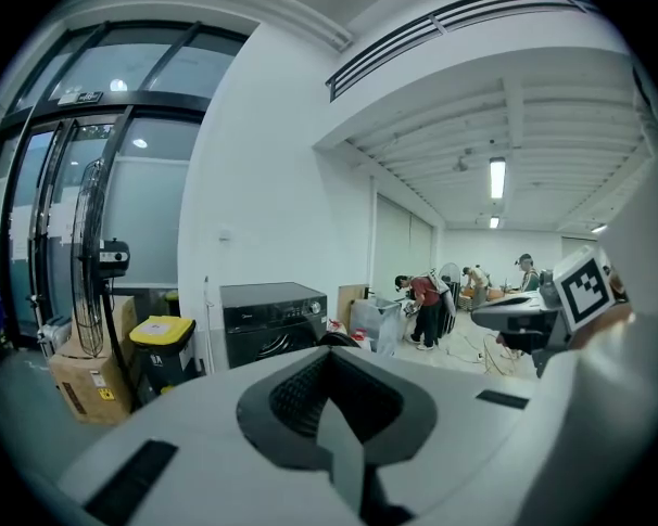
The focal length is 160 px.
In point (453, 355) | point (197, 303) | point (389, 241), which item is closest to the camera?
point (197, 303)

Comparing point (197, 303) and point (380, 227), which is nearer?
point (197, 303)

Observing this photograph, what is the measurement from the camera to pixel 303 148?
1.579m

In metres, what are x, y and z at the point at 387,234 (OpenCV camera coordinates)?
(1.078, -0.526, 2.930)

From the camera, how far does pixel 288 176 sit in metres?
1.511

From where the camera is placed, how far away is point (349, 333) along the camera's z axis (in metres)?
2.211

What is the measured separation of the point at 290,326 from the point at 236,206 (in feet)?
3.597

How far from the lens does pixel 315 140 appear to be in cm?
160.8

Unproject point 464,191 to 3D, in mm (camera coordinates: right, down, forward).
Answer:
(2681, -1426, 2568)

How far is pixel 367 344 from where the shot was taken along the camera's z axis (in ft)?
4.258

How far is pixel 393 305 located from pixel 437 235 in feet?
12.657

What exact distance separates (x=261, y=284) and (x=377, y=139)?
213.9 centimetres

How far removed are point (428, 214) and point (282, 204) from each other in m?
3.906

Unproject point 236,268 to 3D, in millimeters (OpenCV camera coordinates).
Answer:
(-794, 46, 1291)

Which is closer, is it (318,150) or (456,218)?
(318,150)

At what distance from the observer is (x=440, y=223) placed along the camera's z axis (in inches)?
178.99

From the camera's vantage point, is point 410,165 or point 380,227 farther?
point 380,227

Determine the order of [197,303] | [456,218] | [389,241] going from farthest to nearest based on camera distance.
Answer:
[456,218], [389,241], [197,303]

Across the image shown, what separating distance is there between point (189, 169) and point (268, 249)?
97.6 cm

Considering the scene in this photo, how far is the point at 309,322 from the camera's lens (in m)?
0.907

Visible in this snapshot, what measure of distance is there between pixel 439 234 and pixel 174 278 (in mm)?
6063

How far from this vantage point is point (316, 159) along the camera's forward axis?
5.581 feet

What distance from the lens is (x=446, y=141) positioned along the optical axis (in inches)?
57.13
